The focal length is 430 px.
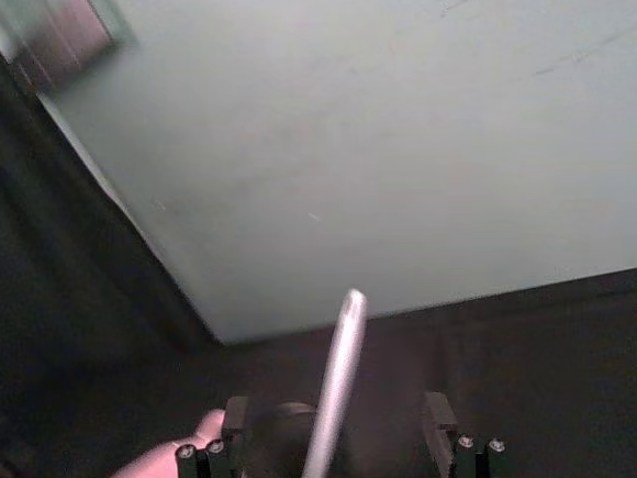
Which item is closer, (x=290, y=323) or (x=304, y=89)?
(x=304, y=89)

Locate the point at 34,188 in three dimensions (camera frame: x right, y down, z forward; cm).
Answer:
(-58.8, -10.5, 87.6)

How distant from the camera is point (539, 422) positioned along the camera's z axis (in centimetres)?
32.5

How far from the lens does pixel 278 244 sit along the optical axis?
903 millimetres

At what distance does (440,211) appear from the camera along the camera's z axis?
0.764 meters

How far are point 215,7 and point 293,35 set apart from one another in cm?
13.8

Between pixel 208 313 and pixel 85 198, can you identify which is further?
pixel 208 313

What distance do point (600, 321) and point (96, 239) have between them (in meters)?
0.931

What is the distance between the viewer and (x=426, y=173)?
73.7 centimetres

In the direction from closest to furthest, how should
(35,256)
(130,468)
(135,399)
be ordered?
(130,468), (135,399), (35,256)

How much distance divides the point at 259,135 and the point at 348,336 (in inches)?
24.35

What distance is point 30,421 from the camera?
2.356 ft

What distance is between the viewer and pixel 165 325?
1022 millimetres

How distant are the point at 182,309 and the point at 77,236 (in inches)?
11.18

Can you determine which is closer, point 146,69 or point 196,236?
point 146,69

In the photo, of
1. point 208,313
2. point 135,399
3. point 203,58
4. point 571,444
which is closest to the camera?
point 571,444

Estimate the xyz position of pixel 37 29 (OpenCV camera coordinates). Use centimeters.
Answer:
(-50.6, -37.8, 76.7)

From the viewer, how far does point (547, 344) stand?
1.233ft

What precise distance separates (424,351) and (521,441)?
0.127 meters

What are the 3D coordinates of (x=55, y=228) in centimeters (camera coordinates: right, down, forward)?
(-56.1, -2.3, 90.2)

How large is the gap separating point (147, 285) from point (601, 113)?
922 millimetres

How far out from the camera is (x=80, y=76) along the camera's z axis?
0.837 metres

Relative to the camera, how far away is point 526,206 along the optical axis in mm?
718
